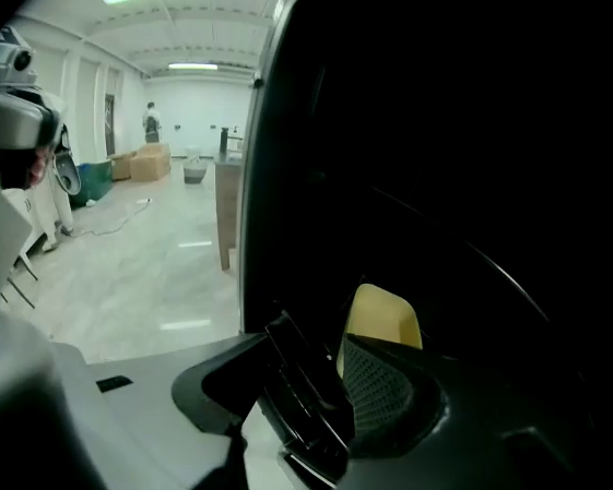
In this image, the depth of the container located at (384, 314) is roughly 0.26 m.
The distance between the lens and the surface at (227, 284) is 1.04 m.
The surface at (208, 240) lies at roughly 1.36 m from the camera.
